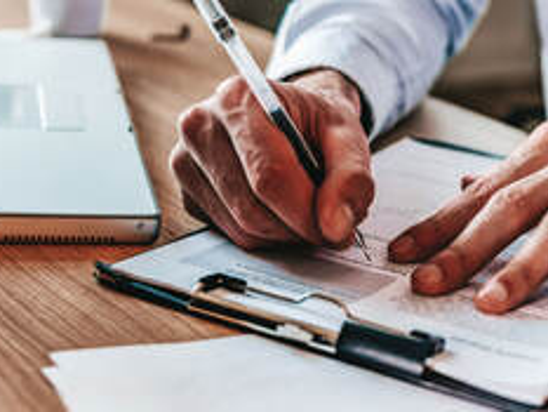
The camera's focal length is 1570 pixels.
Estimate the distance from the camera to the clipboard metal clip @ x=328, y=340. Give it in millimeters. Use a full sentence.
Measured from the camera, the clipboard metal clip @ x=328, y=340 is 626 millimetres away.
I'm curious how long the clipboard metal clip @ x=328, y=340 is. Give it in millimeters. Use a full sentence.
The longest side of the clipboard metal clip @ x=328, y=340 is approximately 100 millimetres.
